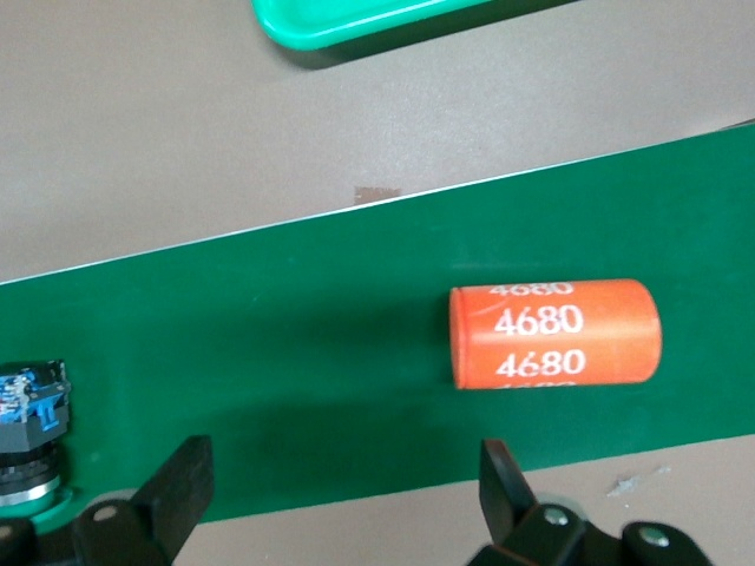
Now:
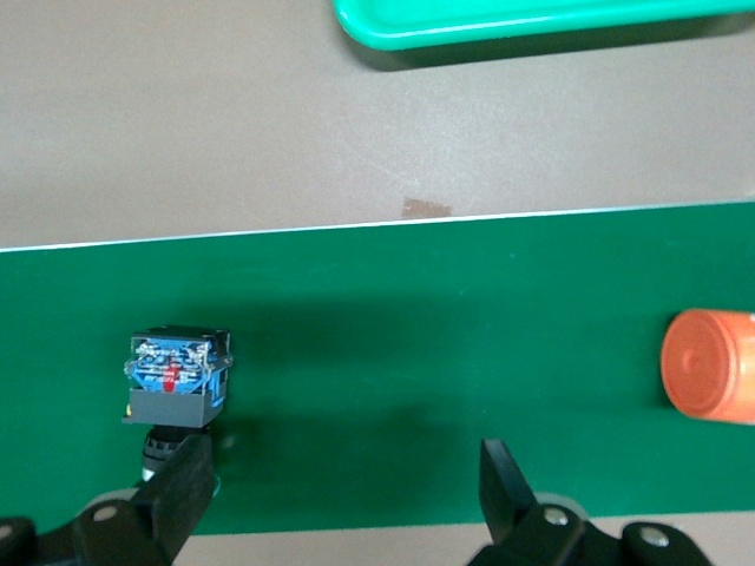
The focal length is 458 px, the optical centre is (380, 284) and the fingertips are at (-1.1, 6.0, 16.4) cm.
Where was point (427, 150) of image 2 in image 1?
[369, 138]
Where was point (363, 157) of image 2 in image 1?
[310, 154]
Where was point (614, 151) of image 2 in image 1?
[549, 112]
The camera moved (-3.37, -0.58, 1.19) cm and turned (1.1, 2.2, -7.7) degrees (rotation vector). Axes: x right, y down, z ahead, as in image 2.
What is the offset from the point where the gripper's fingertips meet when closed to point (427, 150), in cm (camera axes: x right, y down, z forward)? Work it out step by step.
Match in image 1: (369, 138)
Lens distortion: small
With the camera's turn undone = (369, 138) rotated by (-1.1, -2.2, 7.7) degrees = (371, 146)
Parallax in x = 371 - 427 = -56 px
Pixels from centre = 371 - 380 = -9 px
Depth = (focal length · move right - pixels from centre · move ahead) / parallax = (458 · (-3.37) - (-9) · 1.19) / (-56) = (-1543.46 - (-10.71)) / (-56) = -1532.75 / (-56) = 27.4 cm
Right of the camera = (x - centre x) · depth / focal length = (427 - 380) · 27.4 / 458 = 2.8 cm
Down from the camera = (y - centre y) · depth / focal length = (150 - 284) · 27.4 / 458 = -8.0 cm
From the fingertips = (right, down, depth) - fingertips = (2.8, -8.0, 27.4) - (-1.1, 6.0, 16.4) = (3.9, -14.0, 11.0) cm
Between the fingers? no
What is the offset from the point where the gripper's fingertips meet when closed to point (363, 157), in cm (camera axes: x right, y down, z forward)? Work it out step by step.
Match in image 1: (310, 154)
Lens distortion: small
With the camera's turn undone = (310, 154) rotated by (-1.1, -2.2, 7.7) degrees = (310, 153)
Parallax in x = 310 - 363 = -53 px
Pixels from centre = 310 - 380 = -70 px
Depth = (focal length · move right - pixels from centre · move ahead) / parallax = (458 · (-3.37) - (-70) · 1.19) / (-53) = (-1543.46 - (-83.3)) / (-53) = -1460.16 / (-53) = 27.6 cm
Right of the camera = (x - centre x) · depth / focal length = (363 - 380) · 27.6 / 458 = -1.0 cm
Down from the camera = (y - centre y) · depth / focal length = (157 - 284) · 27.6 / 458 = -7.7 cm
From the fingertips = (right, down, depth) - fingertips = (-1.0, -7.7, 27.6) - (-1.1, 6.0, 16.4) = (0.1, -13.7, 11.2) cm
Between the fingers? no
